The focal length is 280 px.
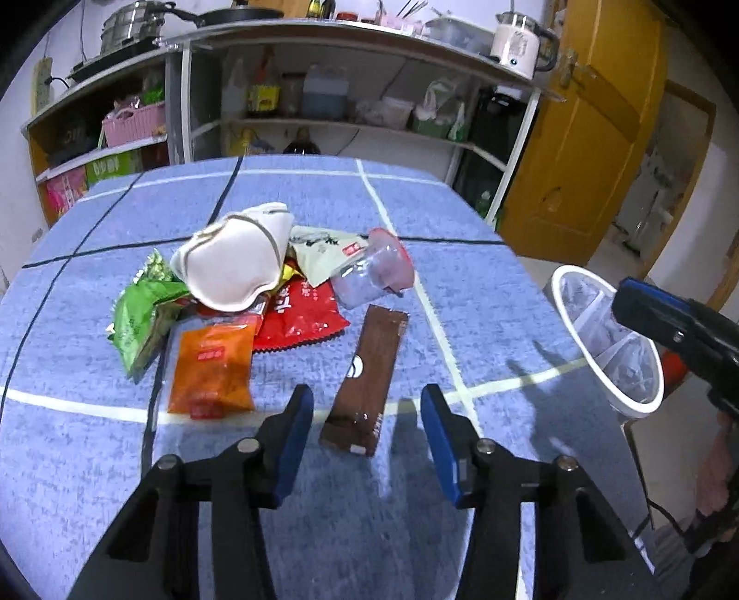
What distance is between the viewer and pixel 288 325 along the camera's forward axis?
0.511ft

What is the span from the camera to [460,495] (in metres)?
0.062

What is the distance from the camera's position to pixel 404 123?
2.886 feet

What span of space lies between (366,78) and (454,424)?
48.13 inches

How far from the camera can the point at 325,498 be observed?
10.2 cm

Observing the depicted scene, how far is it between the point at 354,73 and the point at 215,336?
3.790 ft

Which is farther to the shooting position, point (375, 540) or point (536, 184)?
point (536, 184)

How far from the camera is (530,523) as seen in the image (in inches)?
3.89

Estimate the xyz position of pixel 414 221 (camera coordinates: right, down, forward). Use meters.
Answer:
(0.050, -0.097, 0.275)

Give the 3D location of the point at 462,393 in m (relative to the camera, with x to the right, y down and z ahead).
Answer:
(0.054, 0.043, 0.150)

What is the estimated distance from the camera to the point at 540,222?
1.022 metres

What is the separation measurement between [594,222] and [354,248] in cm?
152.7

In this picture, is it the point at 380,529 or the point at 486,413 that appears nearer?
the point at 380,529

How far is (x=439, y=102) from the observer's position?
2.595 feet

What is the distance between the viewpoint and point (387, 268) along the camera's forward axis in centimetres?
17.9

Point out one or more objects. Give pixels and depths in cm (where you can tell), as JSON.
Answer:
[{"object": "white mask", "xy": [234, 259], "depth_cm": 12.2}, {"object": "yellow door", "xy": [587, 139]}, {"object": "blue tablecloth", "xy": [461, 259], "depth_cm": 24.4}, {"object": "red packet", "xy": [303, 317], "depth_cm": 16.1}, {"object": "clear plastic cup", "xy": [372, 271]}, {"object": "brown wrapper", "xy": [366, 363], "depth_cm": 14.6}]

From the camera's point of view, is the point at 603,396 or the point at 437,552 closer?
the point at 437,552

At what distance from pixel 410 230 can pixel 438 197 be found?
0.381 ft
